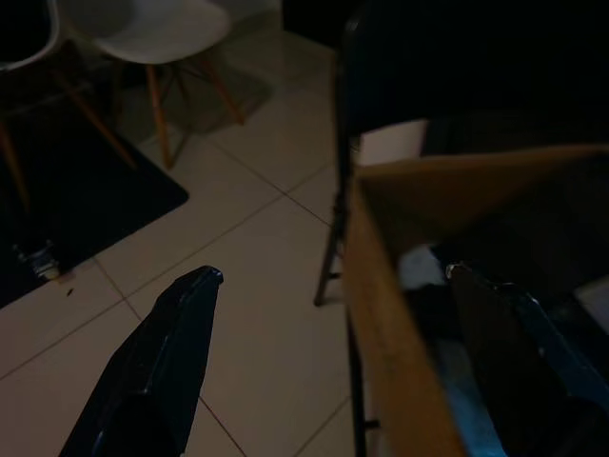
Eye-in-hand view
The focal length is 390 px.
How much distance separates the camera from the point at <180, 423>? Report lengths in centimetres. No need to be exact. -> Estimated at 8 centimetres.
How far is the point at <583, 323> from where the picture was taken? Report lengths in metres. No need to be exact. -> The point at <583, 323> sits about 0.35 metres away.
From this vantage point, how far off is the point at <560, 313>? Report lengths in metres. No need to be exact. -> It's 0.36 metres away.
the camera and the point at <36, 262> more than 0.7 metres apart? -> Yes
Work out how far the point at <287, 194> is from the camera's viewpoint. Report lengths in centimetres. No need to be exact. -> Depth: 119 centimetres.
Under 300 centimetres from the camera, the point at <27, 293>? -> Yes
